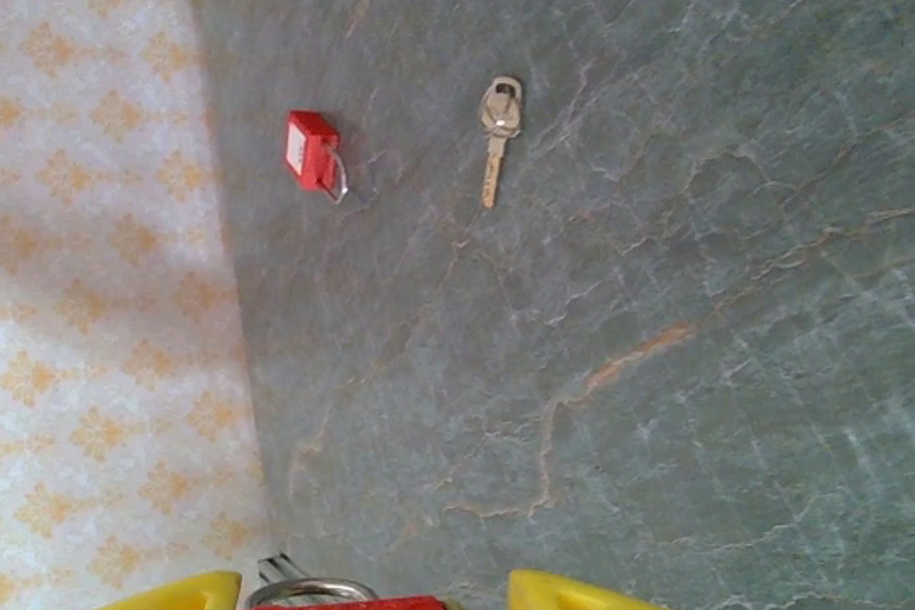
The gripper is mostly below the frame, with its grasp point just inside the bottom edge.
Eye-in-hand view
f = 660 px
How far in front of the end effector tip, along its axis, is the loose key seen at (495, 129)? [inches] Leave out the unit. 8.6
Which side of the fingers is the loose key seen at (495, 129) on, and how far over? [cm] right: 4.6
